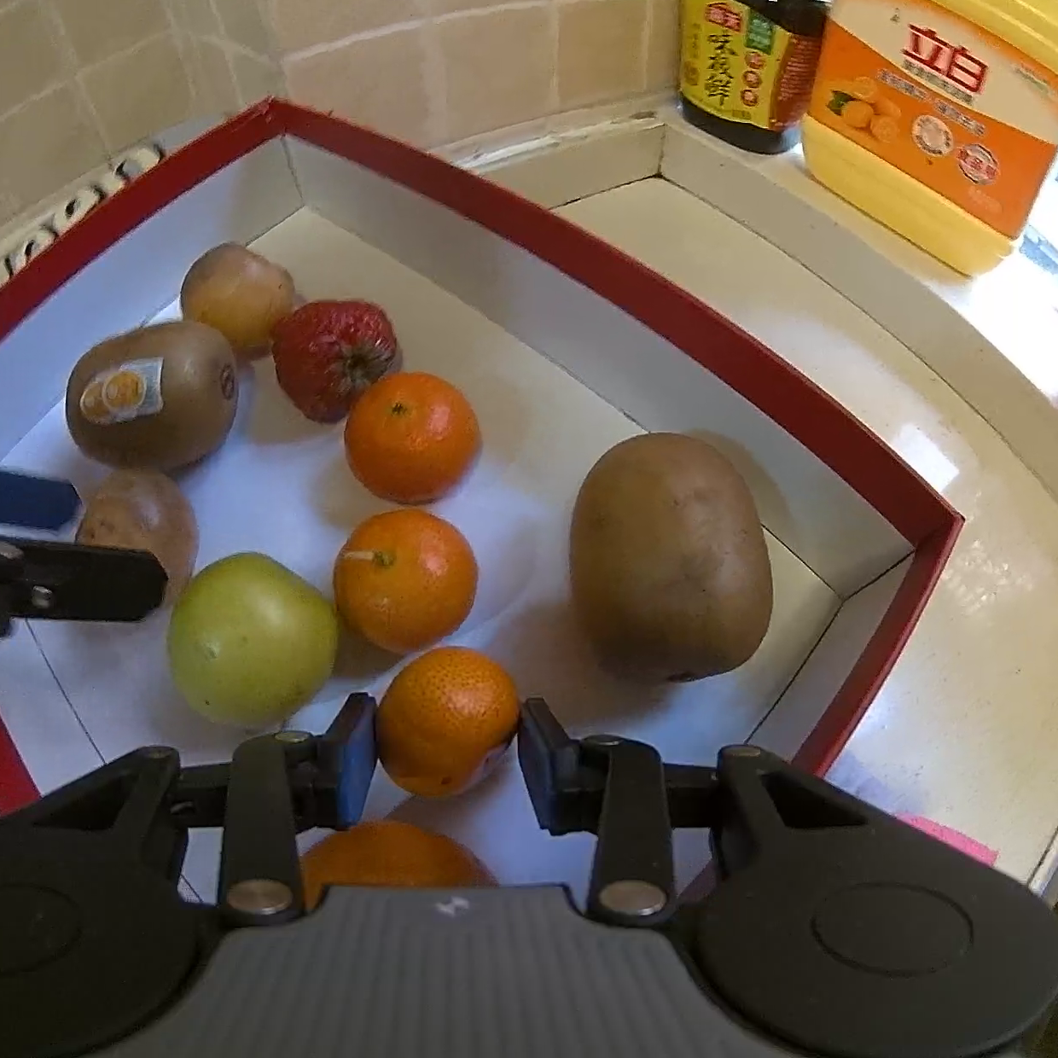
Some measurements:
1. If the picture were mirrored vertically, on which side of the small orange at (448, 716) would the green apple show up, left or right?
[A] left
[B] right
[A] left
2. Which way in the image should the green apple be dragged so it ends up nearer the small orange at (448, 716), left or right?
[A] right
[B] left
[A] right
